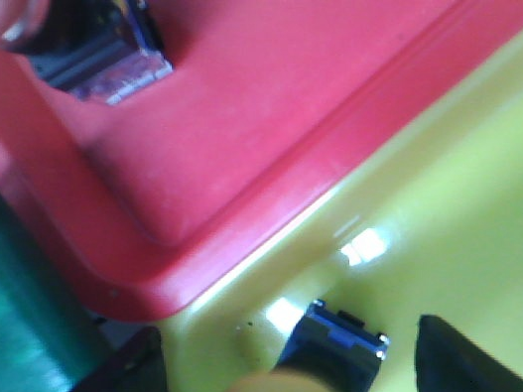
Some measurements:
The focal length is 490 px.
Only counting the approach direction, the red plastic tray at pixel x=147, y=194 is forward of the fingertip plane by 78 millimetres.
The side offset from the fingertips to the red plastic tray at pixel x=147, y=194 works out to 53 millimetres left.
